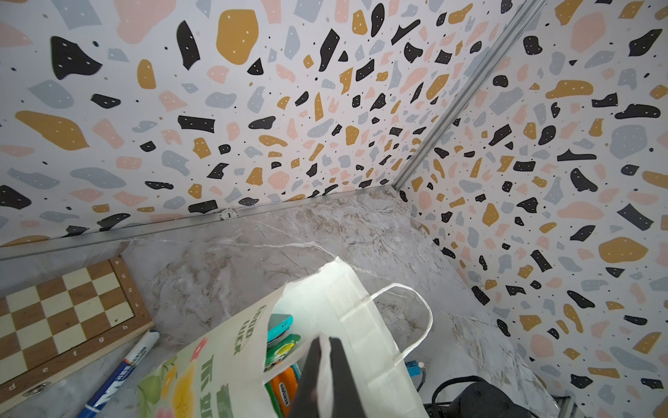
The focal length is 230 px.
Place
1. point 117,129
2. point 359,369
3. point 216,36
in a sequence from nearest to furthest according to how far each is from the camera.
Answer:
point 359,369 → point 216,36 → point 117,129

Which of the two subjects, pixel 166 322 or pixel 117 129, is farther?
pixel 166 322

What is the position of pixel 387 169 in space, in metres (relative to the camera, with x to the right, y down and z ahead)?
(0.199, -0.156, 0.808)

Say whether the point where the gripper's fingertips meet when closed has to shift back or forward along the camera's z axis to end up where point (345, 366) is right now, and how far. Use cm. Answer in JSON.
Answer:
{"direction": "back", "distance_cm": 1.9}

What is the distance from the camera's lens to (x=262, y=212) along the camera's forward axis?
578mm

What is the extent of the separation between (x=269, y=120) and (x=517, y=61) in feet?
2.04

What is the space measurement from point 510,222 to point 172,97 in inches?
31.87

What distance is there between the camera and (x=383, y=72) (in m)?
0.48

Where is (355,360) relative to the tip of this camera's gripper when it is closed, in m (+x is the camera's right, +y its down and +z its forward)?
(0.023, 0.068, 0.113)

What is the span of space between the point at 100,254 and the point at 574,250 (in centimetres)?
99.0

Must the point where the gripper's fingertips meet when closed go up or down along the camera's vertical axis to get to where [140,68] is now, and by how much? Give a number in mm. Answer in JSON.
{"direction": "up", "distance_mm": 224}

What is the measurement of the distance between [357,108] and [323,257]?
0.33m

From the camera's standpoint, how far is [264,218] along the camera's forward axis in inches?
21.96

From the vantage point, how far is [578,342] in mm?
586

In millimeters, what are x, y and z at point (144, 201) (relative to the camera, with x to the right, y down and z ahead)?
(-342, -29, 428)

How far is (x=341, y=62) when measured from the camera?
41.9 centimetres

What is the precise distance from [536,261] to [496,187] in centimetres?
20.7

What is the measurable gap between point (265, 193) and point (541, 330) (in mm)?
818

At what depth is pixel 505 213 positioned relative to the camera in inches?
25.80

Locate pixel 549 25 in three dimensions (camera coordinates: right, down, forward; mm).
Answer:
(493, -405, 524)

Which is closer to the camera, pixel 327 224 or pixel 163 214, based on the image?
pixel 163 214

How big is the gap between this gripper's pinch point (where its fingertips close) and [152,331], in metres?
0.37

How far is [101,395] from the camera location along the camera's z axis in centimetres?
28.6

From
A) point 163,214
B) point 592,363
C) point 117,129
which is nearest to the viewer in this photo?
point 117,129

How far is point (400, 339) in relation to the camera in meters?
0.51

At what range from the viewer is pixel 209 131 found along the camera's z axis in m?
0.39

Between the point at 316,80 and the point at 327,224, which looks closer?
the point at 316,80
